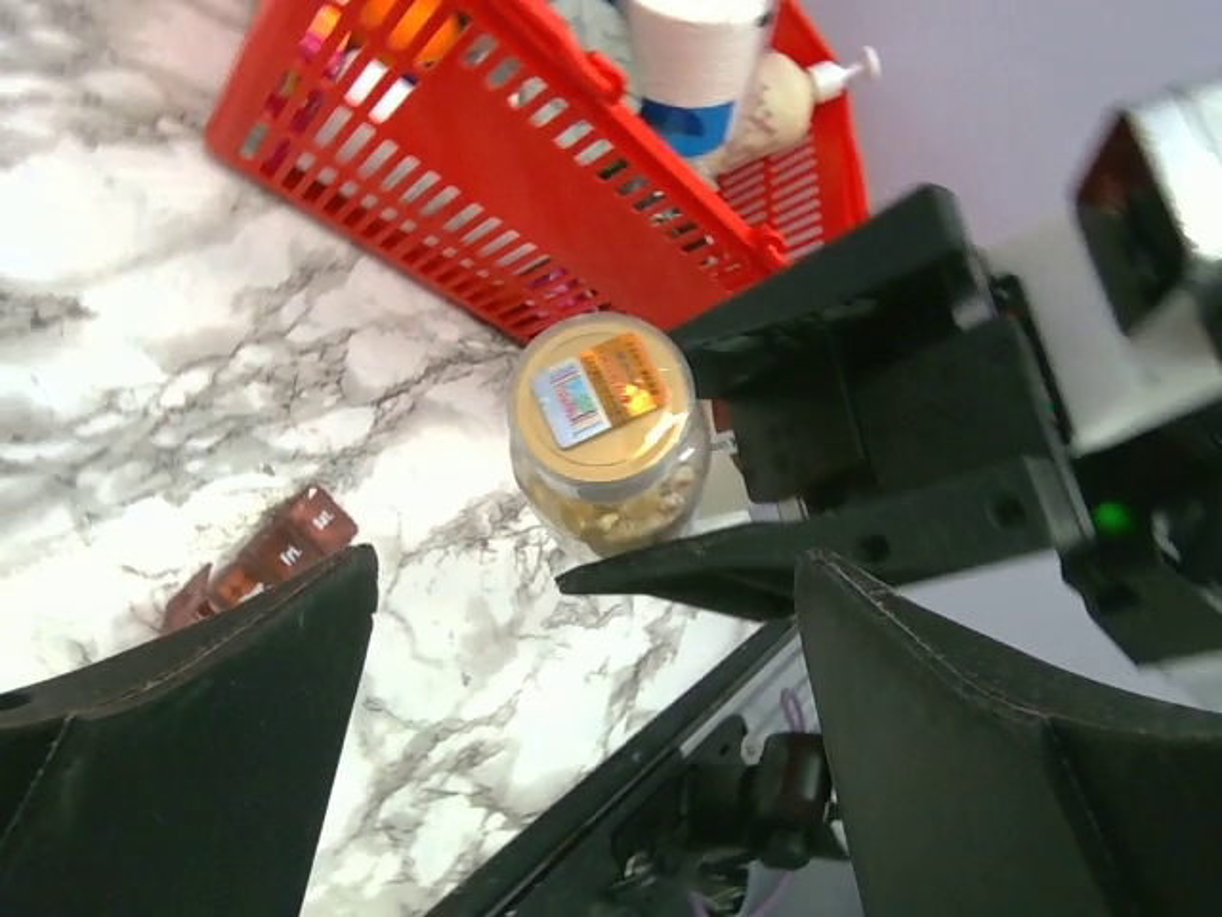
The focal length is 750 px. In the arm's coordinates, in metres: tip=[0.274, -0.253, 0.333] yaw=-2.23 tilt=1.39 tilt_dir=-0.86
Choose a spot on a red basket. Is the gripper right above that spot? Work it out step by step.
Red basket: at (510, 186)
Spot straight below the gripper: (95, 697)
Offset right in the picture ≈ 0.105 m
Offset up in the picture ≈ 0.292 m
Picture right, in the arm's axes = (cos(yaw), sin(yaw)) = (cos(-2.23), sin(-2.23)) = (-0.612, -0.790)
Picture up, in the arm's axes = (-sin(yaw), cos(yaw)) = (0.790, -0.612)
Move = offset right × picture right + offset up × picture up = 0.105 × (-0.612, -0.790) + 0.292 × (0.790, -0.612) = (0.166, -0.262) m
Target = tip + move = (0.274, -0.253) + (0.166, -0.262) = (0.440, -0.515) m
Length of the move = √(0.166² + (-0.262)²) = 0.310 m
Lined up (within 0.02 m)? 0.310 ≥ 0.02, so no
